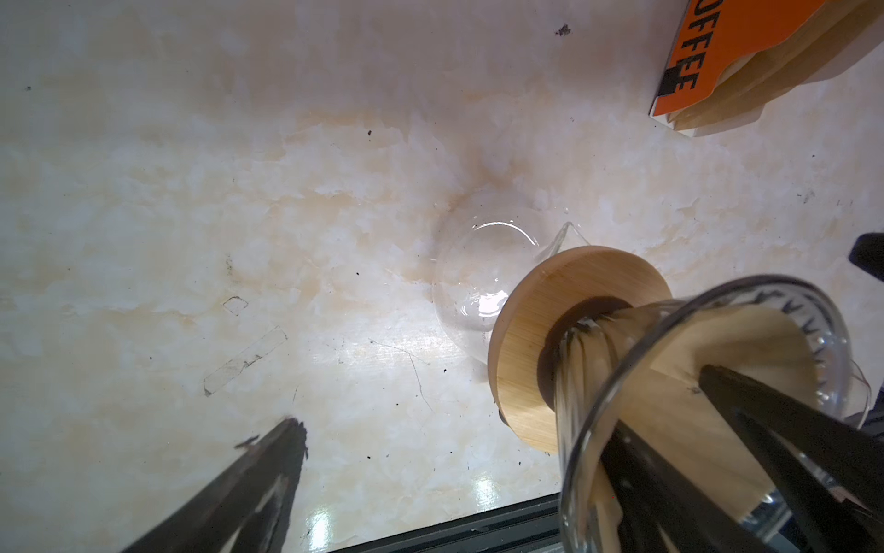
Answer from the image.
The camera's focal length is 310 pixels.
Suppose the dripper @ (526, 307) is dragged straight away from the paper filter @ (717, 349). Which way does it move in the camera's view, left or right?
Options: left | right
left

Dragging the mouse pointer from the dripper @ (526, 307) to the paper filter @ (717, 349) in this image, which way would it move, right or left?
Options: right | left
right

